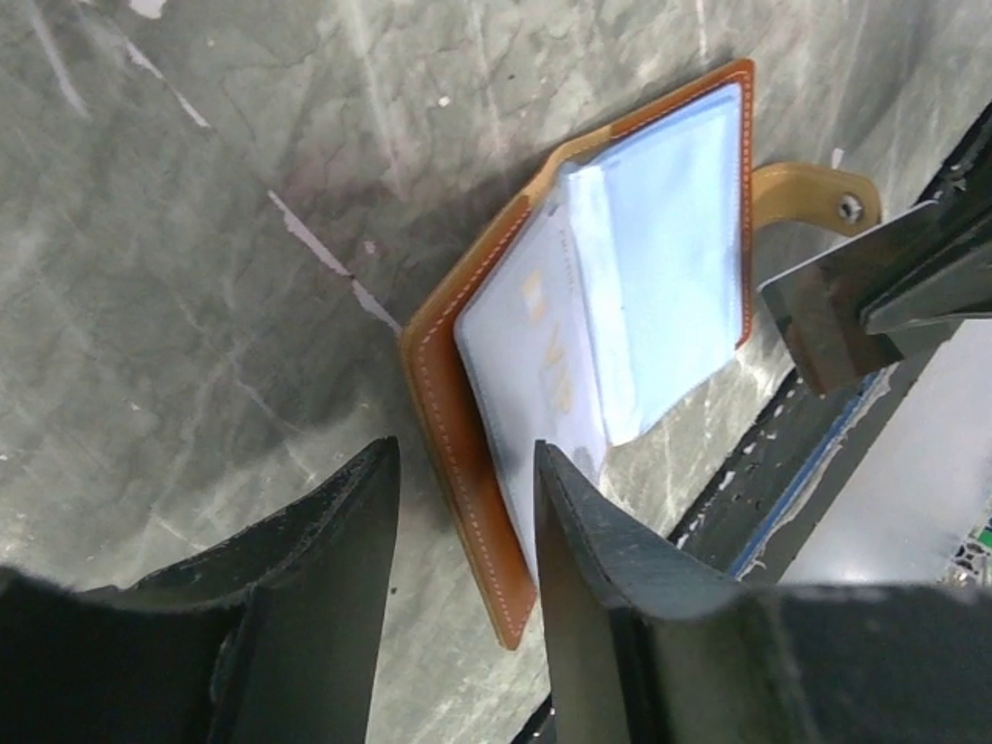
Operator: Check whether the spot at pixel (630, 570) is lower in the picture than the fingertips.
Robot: Yes.
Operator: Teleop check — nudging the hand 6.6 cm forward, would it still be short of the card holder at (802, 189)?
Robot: Yes
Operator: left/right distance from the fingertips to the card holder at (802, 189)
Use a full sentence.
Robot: To line the gripper up with the card holder at (802, 189), it needs to move 11.1 cm right.
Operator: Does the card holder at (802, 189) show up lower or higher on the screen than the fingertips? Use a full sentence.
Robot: The card holder at (802, 189) is higher in the photo.
